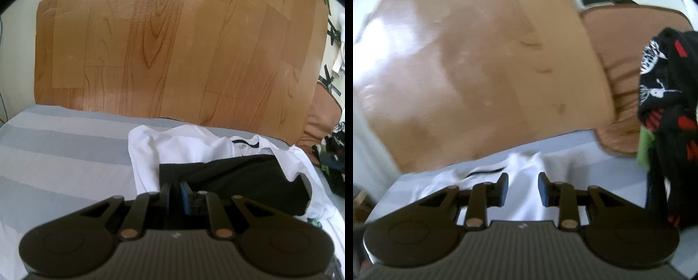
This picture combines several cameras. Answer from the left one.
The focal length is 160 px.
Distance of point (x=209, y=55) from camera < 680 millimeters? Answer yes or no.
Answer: Yes
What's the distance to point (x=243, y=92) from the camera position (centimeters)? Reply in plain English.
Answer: Point (x=243, y=92) has a depth from the camera of 33.6 centimeters.
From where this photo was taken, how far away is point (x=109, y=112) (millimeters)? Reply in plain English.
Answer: From where the picture was taken, point (x=109, y=112) is about 309 millimeters away.
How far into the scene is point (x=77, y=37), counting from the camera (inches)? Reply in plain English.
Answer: The z-distance from the camera to point (x=77, y=37) is 8.3 inches.
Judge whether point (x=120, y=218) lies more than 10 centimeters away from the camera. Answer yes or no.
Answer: No
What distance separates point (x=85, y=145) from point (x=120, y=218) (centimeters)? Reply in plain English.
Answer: Between point (x=85, y=145) and point (x=120, y=218), the distance is 17.2 centimeters.
